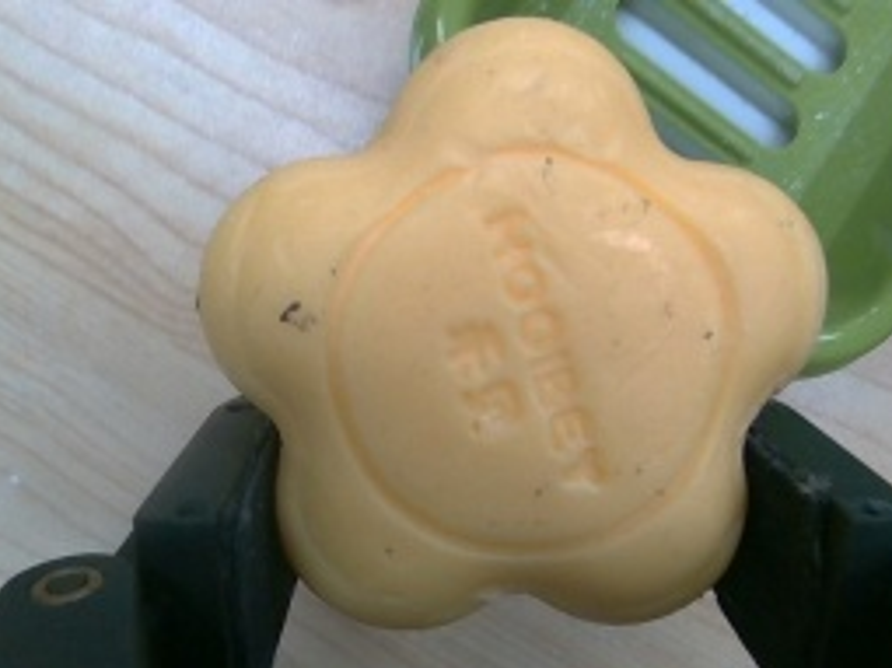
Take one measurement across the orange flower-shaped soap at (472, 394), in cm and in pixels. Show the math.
Physical size ≈ 6.0 cm
Edges: (284, 534), (761, 180)
Size in the image = √((761 − 284)² + (534 − 180)²) = 594 px
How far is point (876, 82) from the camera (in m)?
0.154
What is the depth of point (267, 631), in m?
0.079
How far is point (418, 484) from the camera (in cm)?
7.3
